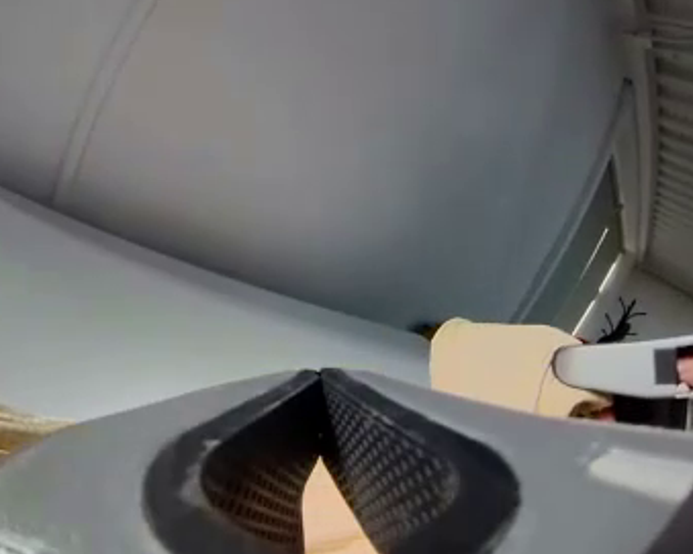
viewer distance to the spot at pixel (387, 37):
526 mm.
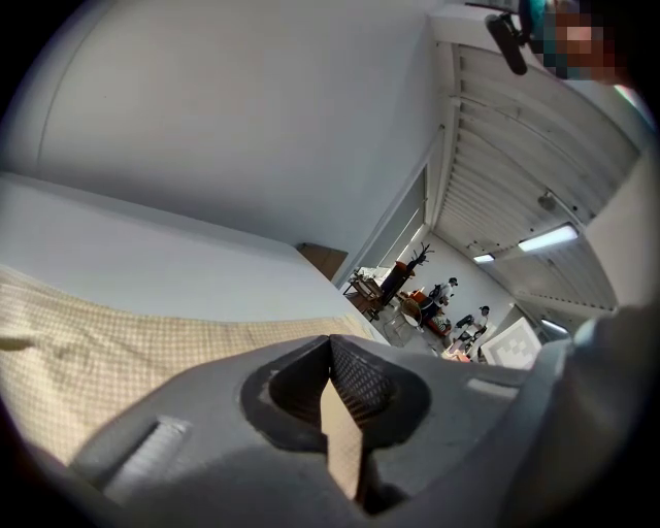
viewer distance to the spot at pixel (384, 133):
739 mm.
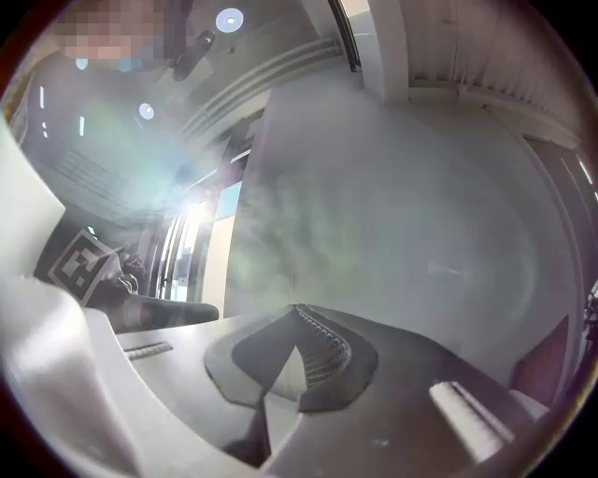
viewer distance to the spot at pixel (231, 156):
2009 mm.
